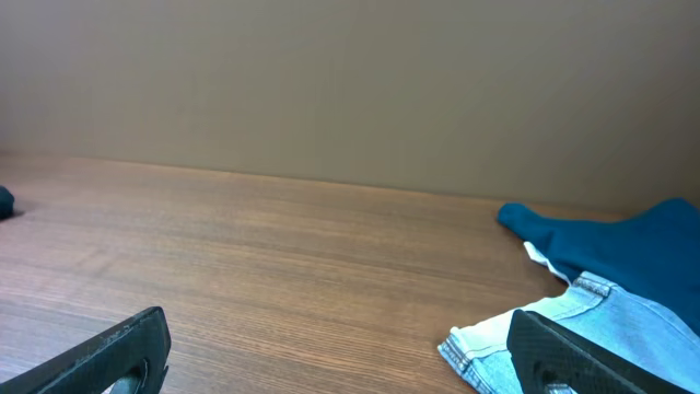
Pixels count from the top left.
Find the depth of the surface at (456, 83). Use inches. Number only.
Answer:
21.3
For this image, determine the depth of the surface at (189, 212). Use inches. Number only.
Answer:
21.4
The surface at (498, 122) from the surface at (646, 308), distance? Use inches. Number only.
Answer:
12.8
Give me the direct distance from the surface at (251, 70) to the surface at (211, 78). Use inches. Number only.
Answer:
3.0
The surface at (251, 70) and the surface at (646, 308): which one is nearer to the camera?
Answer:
surface at (646, 308)
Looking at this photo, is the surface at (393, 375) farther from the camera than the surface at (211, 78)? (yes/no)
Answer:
no
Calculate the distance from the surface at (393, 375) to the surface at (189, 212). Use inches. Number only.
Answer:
15.5
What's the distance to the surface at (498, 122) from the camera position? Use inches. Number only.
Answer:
21.8
